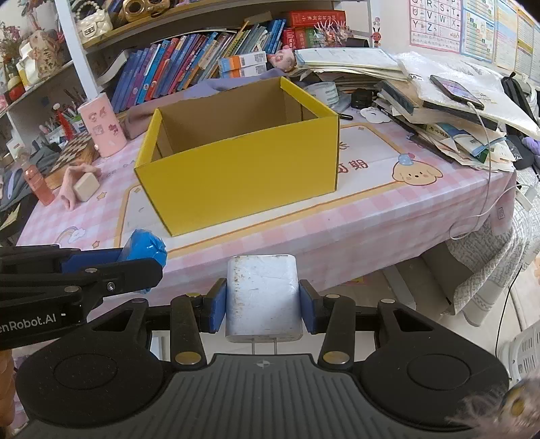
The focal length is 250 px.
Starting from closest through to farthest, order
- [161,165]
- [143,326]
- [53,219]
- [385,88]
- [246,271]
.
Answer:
[143,326] → [246,271] → [161,165] → [53,219] → [385,88]

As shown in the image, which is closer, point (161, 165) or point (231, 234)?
point (161, 165)

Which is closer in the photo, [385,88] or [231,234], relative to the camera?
[231,234]

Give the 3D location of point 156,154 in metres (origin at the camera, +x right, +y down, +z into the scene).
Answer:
(-0.148, -0.100, 0.323)

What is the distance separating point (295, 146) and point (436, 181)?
0.254 m

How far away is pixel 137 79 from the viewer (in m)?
0.649

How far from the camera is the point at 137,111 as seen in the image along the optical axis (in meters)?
0.621

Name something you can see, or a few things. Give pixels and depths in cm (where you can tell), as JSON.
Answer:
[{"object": "pink case", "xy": [106, 130], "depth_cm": 51.6}, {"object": "white cable", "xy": [488, 175]}, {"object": "chessboard box", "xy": [73, 153], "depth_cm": 53.1}, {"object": "white charger block", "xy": [262, 297], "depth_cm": 12.6}, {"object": "beige block", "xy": [84, 184], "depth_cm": 42.3}, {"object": "pink bottle", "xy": [37, 184]}]

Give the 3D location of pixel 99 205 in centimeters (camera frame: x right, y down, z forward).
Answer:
(-31.5, -3.9, 41.7)

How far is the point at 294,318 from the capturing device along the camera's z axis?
0.396 feet

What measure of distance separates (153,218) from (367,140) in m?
0.400

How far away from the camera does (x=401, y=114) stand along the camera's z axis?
1.424 feet

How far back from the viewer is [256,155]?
0.886 ft

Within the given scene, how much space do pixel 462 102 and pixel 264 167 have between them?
1.207ft

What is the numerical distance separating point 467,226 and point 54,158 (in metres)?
1.136

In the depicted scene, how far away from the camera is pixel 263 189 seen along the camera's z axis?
307 millimetres

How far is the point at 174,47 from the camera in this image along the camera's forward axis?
61.2 cm

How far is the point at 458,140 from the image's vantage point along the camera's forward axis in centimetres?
35.0
